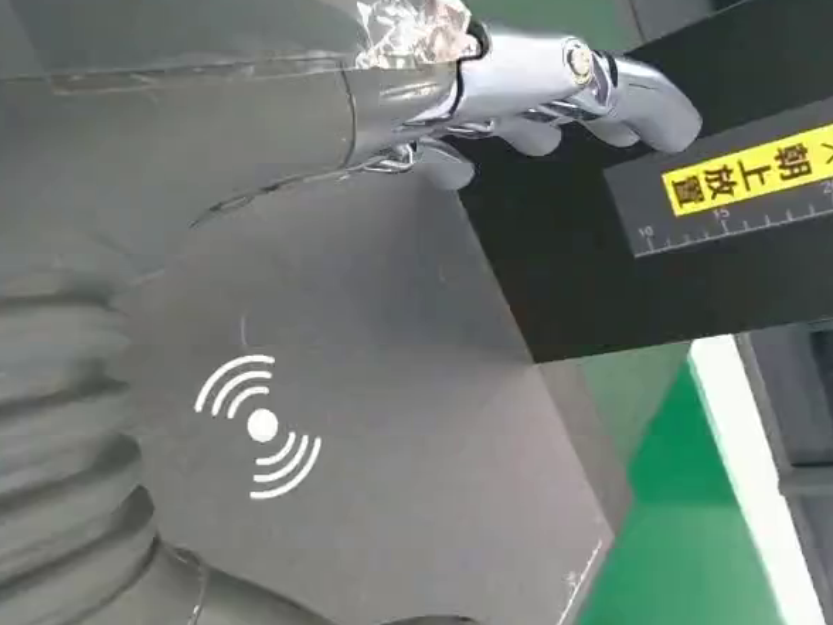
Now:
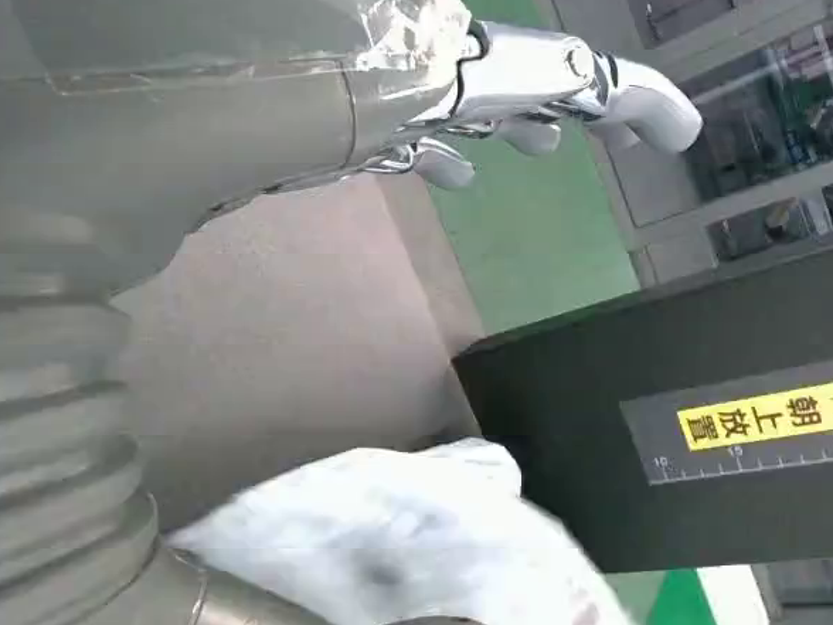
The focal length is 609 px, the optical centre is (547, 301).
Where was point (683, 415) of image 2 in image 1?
[668, 178]
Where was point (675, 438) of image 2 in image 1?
[660, 204]
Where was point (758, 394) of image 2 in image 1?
[746, 147]
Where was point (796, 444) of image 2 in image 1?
[784, 199]
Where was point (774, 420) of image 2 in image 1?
[761, 174]
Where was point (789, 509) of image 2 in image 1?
[774, 272]
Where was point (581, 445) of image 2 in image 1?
[566, 221]
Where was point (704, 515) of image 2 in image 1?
[689, 285]
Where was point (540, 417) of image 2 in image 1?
[525, 195]
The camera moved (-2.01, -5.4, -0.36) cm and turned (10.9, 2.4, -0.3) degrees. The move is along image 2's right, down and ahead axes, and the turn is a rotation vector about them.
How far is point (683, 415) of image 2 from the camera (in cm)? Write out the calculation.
Same point in image 1: (668, 178)
Lens distortion: small
Corrected for the turn = (668, 178) rotated by (-10.9, -2.4, 0.3) degrees = (640, 297)
Disparity in y = 297 - 415 = -118 px
Pixels from centre = 297 - 301 = -4 px
Depth = (focal length * move down - pixels from centre * move ahead) / disparity = (609 * (-5.4) - (-4) * (-0.36)) / (-118) = (-3288.6 - 1.44) / (-118) = -3290.04 / (-118) = 27.9 cm
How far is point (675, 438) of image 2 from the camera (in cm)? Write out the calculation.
Same point in image 1: (660, 204)
Lens distortion: small
Corrected for the turn = (660, 204) rotated by (-10.9, -2.4, 0.3) degrees = (633, 321)
Disparity in y = 321 - 438 = -117 px
Pixels from centre = 321 - 301 = 20 px
Depth = (focal length * move down - pixels from centre * move ahead) / disparity = (609 * (-5.4) - 20 * (-0.36)) / (-117) = (-3288.6 - (-7.2)) / (-117) = -3281.4 / (-117) = 28.0 cm
